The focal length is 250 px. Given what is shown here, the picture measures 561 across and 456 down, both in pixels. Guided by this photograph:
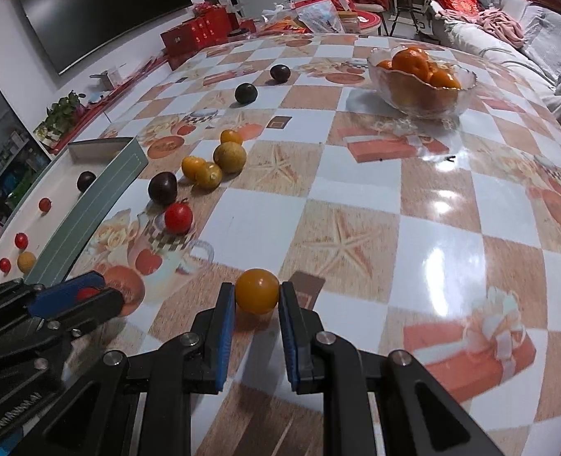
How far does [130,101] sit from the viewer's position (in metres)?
1.620

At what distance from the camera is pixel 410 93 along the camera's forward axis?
7.37 inches

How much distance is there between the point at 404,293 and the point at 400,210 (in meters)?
0.058

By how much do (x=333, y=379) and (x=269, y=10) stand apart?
54.17 inches

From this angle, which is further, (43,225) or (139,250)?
(43,225)

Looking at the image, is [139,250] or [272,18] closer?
[139,250]

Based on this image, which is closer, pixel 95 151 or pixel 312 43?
pixel 95 151

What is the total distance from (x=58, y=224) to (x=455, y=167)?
41.5 cm

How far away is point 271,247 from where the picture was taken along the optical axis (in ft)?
0.524

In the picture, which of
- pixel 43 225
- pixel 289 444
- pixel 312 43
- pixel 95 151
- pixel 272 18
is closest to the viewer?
pixel 289 444

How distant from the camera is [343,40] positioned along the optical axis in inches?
15.01

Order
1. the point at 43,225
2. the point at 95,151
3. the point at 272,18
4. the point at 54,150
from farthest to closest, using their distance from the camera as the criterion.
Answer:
the point at 54,150, the point at 272,18, the point at 95,151, the point at 43,225

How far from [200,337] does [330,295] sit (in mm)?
79

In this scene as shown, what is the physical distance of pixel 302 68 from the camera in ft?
1.064

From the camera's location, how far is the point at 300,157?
204 mm

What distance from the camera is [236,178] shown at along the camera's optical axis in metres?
0.203

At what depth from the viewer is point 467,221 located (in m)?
0.142

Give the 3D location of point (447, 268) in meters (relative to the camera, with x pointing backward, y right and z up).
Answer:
(-0.129, 0.103, -0.024)

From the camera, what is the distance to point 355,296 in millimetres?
132

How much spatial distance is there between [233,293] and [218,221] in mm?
78

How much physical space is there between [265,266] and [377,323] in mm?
74

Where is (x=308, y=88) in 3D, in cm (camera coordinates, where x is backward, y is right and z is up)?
(-28.1, 3.9, 17.3)

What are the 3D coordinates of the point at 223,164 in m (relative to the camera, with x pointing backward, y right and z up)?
(-0.194, -0.045, 0.051)
